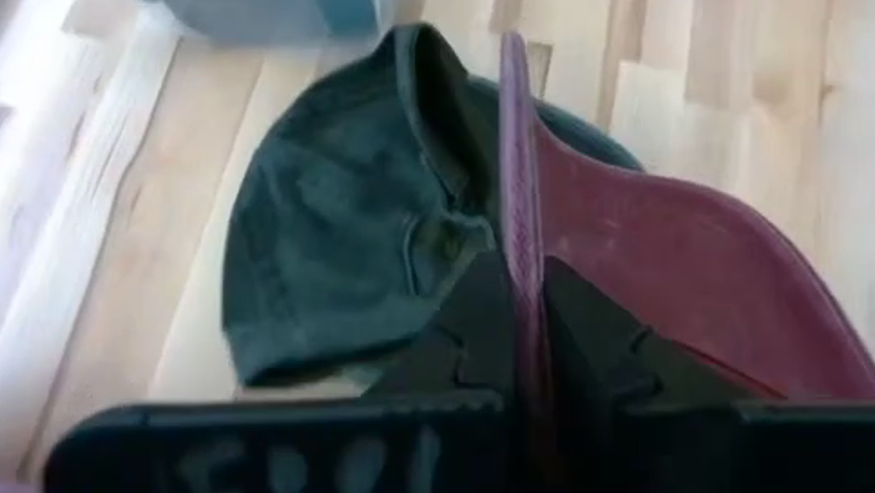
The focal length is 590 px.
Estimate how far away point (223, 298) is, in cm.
29.6
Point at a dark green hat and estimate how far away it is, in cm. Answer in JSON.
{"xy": [363, 225], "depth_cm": 32.9}
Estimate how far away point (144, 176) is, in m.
0.345
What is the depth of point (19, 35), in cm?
36.8
